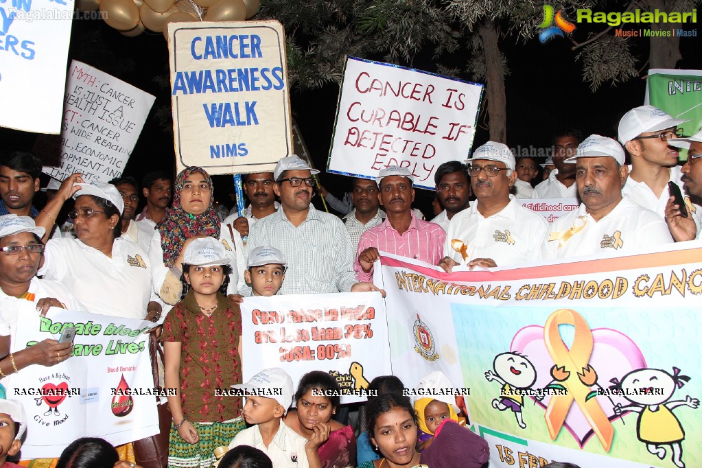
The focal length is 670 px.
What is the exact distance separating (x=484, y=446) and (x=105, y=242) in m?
2.82

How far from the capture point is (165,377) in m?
4.35

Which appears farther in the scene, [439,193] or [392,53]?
[392,53]

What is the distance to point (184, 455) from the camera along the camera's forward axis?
169 inches

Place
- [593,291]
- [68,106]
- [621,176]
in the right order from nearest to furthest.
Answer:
[593,291]
[621,176]
[68,106]

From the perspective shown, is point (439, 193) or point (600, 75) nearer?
point (439, 193)

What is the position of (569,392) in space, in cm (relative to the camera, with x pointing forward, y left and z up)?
(368, -121, -88)

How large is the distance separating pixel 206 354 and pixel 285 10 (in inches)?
229

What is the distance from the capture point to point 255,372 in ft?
15.2

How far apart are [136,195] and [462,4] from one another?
3.87 m

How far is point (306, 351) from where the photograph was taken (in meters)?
4.80

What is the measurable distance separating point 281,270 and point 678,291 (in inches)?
104

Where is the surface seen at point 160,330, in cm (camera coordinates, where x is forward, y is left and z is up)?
(462, 132, -67)

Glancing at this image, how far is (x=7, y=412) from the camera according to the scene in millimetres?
3562

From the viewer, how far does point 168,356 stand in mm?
4316

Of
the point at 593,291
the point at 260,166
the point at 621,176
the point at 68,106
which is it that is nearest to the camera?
the point at 593,291

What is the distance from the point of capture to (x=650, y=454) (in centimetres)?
337

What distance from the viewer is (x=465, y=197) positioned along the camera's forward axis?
648 cm

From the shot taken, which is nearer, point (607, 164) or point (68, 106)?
point (607, 164)

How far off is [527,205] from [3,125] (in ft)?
16.6

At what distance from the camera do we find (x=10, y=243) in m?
3.92

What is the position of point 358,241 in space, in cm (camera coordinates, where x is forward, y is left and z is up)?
(640, -7, -7)

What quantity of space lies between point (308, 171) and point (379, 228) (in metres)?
0.85
